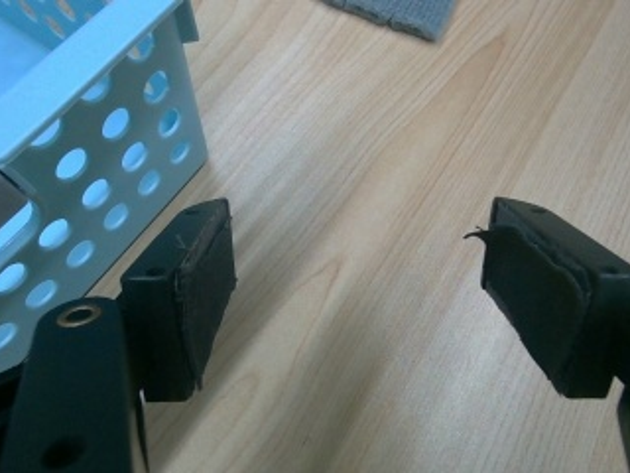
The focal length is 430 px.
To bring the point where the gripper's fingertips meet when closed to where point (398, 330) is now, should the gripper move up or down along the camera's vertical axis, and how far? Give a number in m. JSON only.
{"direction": "down", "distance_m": 0.037}

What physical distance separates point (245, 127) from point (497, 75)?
0.118 meters

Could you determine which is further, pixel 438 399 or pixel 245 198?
pixel 245 198

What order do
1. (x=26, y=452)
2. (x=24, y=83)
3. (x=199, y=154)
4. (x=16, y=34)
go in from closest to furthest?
(x=26, y=452) → (x=24, y=83) → (x=199, y=154) → (x=16, y=34)

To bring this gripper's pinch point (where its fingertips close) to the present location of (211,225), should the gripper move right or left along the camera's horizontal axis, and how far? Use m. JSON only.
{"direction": "left", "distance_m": 0.031}

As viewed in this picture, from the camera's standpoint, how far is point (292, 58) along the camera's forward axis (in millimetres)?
194

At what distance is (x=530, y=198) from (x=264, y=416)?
13.1cm

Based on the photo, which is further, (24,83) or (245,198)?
(245,198)

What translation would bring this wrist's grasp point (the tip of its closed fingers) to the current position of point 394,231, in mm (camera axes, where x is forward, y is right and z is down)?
(55, 22, 3)

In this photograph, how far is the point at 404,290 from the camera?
6.05 inches

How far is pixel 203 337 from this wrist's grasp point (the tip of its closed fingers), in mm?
46

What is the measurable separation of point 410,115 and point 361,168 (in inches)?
1.41

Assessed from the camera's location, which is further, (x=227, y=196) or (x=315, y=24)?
(x=315, y=24)

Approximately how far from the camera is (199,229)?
8.9 centimetres

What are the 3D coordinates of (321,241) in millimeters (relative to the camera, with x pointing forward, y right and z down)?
(160, 3, 2)

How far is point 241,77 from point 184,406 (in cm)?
13.4

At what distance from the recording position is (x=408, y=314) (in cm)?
15.0

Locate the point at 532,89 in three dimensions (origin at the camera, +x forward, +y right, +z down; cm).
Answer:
(19.2, 10.0, -6.8)

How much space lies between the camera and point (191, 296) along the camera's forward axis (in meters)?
0.077

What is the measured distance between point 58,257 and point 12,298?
0.049 feet

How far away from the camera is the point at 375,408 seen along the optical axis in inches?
5.43

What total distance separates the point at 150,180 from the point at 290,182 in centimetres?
5.2

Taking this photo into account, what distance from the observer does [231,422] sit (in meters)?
0.135

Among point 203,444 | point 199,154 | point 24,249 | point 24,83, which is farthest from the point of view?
point 199,154

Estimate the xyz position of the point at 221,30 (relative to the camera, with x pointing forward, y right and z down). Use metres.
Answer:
(0.199, -0.043, -0.095)

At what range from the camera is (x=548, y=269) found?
3.04 inches

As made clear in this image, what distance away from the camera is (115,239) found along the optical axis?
0.472ft
